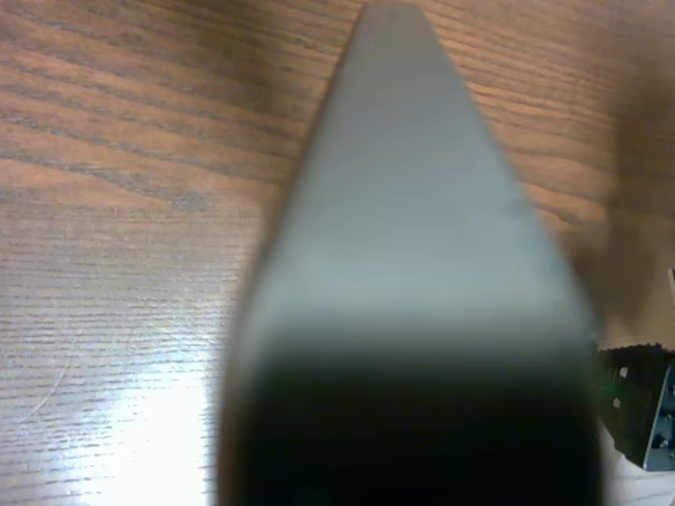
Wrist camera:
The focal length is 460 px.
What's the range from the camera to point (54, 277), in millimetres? 225
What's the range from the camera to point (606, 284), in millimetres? 348
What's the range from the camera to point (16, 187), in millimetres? 215
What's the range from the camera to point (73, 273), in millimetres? 227
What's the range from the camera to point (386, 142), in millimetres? 265
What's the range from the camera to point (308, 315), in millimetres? 261
